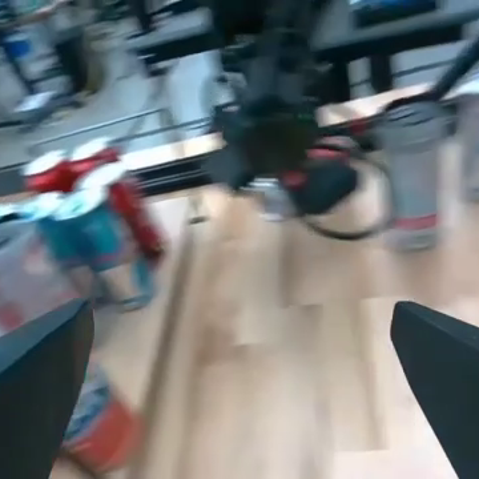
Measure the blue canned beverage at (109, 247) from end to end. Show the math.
Physical size ≈ 14.1 cm
Endpoints: (73, 193), (148, 303)
Apparent size = √((148 - 73)² + (303 - 193)²) = 133 px
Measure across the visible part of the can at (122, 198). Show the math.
Physical size ≈ 11.2 cm
Endpoints: (95, 169), (163, 243)
Apparent size = √((163 - 95)² + (243 - 169)²) = 100 px
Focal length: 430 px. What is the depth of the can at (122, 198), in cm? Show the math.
Depth = focal length · physical size / apparent size = 430 · 11.2 / 100 = 48.2 cm
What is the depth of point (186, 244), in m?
0.613
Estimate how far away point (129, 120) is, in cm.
344.5
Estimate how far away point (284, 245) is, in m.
0.546
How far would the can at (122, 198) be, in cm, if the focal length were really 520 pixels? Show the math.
Depth = focal length · physical size / apparent size = 520 · 11.2 / 100 = 58.2 cm
